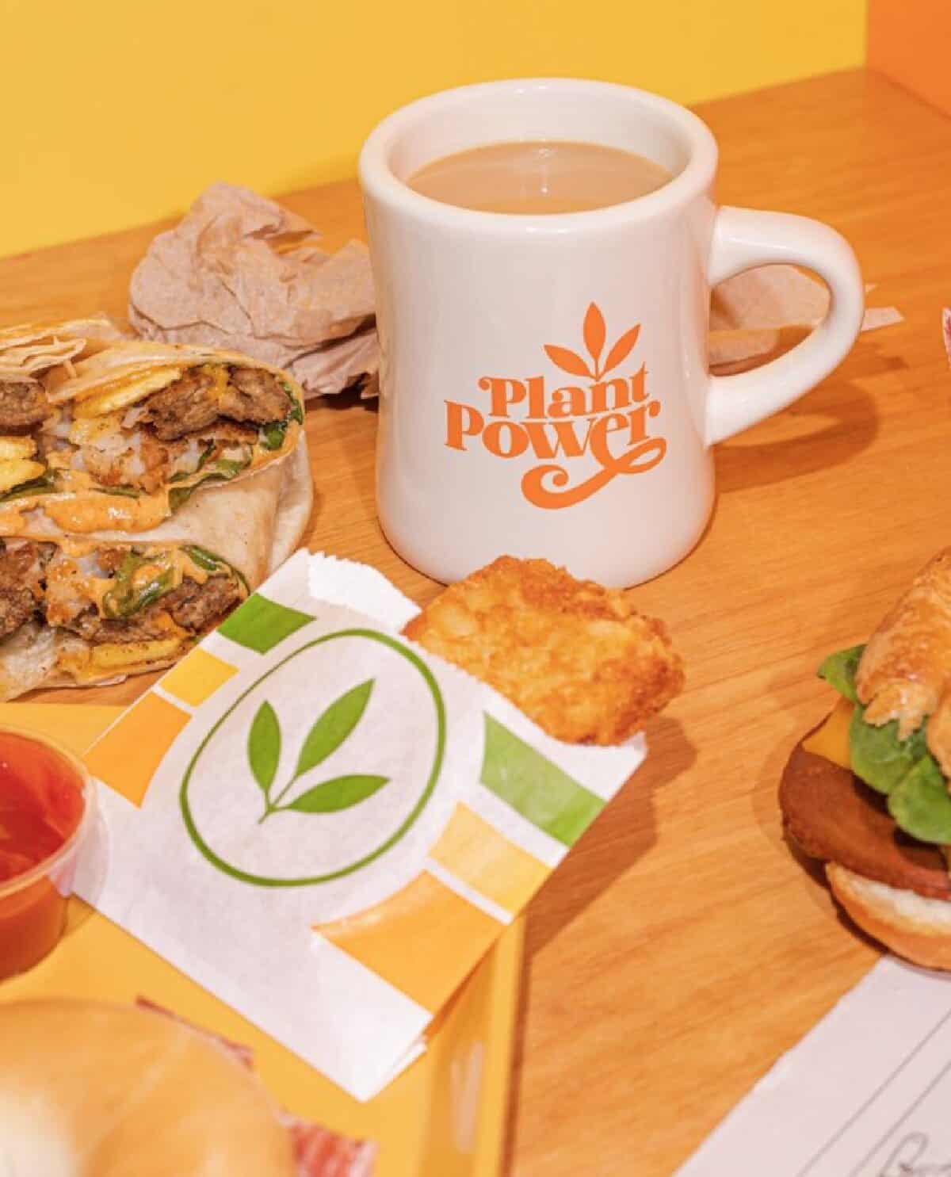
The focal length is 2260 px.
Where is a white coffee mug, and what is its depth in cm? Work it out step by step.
Position in the image: (569, 340)
Endpoints: (530, 556), (611, 86)
Span in pixels = √((611 - 530)² + (556 - 86)²) = 477 px
Actual span ≈ 10.9 cm
Distance = focal length · actual span / span in pixels = 2260 · 10.9 / 477 = 51.6 cm
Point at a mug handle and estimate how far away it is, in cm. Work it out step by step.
Position in the image: (815, 349)
Endpoints: (758, 420), (800, 218)
Span in pixels = √((800 - 758)² + (420 - 218)²) = 206 px
Actual span ≈ 4.8 cm
Distance = focal length · actual span / span in pixels = 2260 · 4.8 / 206 = 52.7 cm
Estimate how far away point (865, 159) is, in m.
0.73
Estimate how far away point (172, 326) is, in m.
0.62
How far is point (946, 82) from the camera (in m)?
0.75
